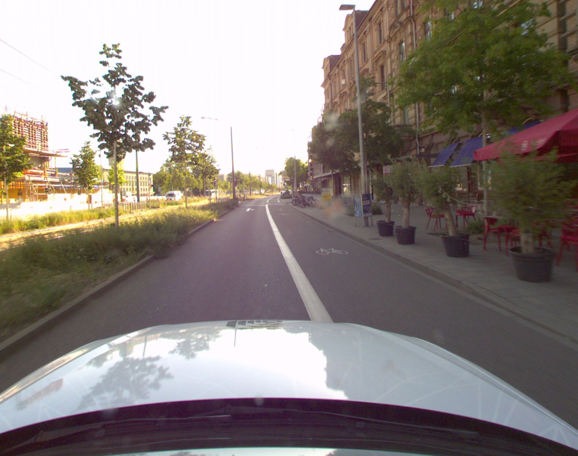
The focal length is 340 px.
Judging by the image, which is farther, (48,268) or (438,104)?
(438,104)

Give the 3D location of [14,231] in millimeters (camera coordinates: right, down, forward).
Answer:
(-13668, 226, 15754)

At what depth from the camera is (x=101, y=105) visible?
27.2ft

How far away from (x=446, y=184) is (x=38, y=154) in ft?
161

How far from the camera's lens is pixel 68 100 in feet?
25.4

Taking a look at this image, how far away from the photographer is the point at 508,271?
20.3 ft

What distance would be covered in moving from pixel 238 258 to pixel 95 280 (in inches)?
131

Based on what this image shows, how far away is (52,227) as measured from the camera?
1868cm

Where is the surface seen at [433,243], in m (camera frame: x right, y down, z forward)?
(3.56, 0.33, 9.17)

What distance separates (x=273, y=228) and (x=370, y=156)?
8605 millimetres

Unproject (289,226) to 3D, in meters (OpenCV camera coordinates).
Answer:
(-0.07, -0.11, 15.80)

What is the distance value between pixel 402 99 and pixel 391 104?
0.95 metres

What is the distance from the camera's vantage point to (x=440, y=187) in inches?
296

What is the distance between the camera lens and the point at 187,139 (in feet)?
58.5

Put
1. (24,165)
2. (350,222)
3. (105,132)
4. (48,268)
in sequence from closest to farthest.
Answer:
(48,268), (105,132), (350,222), (24,165)

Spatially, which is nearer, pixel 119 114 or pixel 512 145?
pixel 512 145

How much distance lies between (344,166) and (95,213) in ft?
63.1

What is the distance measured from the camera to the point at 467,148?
1773 centimetres

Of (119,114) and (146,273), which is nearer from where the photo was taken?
(146,273)

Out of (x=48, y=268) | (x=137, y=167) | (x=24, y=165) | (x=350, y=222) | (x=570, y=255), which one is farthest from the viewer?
(x=137, y=167)

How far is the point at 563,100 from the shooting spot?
501 inches

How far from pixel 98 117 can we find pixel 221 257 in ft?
16.2

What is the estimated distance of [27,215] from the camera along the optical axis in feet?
67.2
